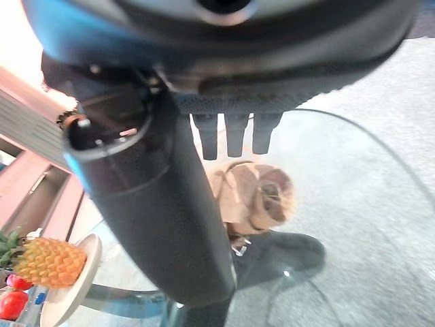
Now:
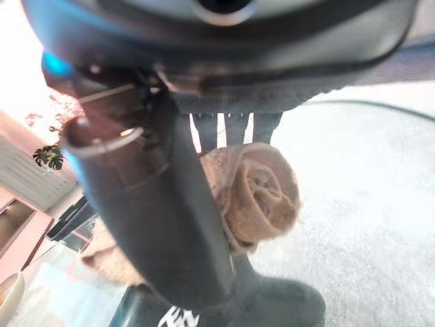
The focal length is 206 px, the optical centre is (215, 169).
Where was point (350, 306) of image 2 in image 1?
[346, 253]
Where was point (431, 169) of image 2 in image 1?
out of view
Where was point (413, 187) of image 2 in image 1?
[418, 154]
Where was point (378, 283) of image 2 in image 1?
[371, 236]
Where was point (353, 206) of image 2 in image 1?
[360, 172]
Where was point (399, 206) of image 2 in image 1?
[401, 172]
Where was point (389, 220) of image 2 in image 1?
[390, 185]
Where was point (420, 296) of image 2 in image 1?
[405, 247]
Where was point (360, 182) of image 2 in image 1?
[370, 149]
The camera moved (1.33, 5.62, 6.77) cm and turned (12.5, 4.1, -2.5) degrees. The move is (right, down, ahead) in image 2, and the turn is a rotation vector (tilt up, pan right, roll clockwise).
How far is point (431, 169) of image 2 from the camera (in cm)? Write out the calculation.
Match in image 1: out of view, so can't triangulate
Estimated depth ~ 45.2 cm
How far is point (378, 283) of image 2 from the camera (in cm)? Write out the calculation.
Match in image 1: (371, 236)
Lens distortion: small
Corrected for the turn = (371, 236) rotated by (-12.5, -4.1, 2.5) degrees = (359, 292)
Parallax in x = 359 - 378 = -19 px
Pixels from centre = 359 - 215 = 144 px
Depth = (focal length * move right - pixels from centre * move ahead) / parallax = (206 * 1.33 - 144 * 6.77) / (-19) = (273.98 - 974.88) / (-19) = -700.9 / (-19) = 36.9 cm
